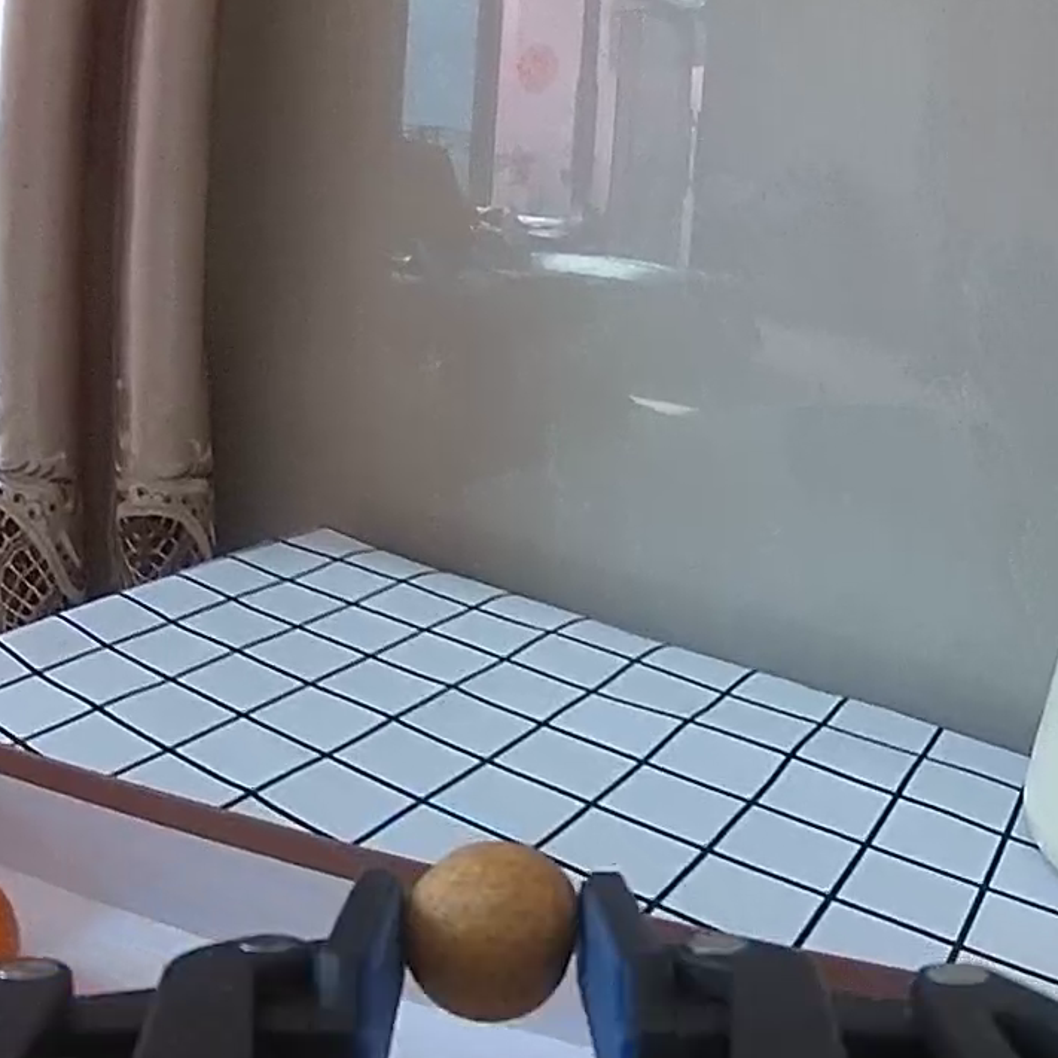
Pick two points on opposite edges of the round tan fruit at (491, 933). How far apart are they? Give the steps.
Actual size ≈ 2.3 cm
Edge pixels: (491, 841), (491, 1021)
Apparent size = 1021 − 841 = 180 px
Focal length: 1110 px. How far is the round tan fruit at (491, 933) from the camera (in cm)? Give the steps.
Depth = focal length × actual size / apparent size = 1110 × 2.3 / 180 = 14.2 cm
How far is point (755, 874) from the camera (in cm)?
36.5
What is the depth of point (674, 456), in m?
0.545
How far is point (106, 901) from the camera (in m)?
0.313
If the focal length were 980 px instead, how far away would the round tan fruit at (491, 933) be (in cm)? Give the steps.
Depth = focal length × actual size / apparent size = 980 × 2.3 / 180 = 12.5 cm
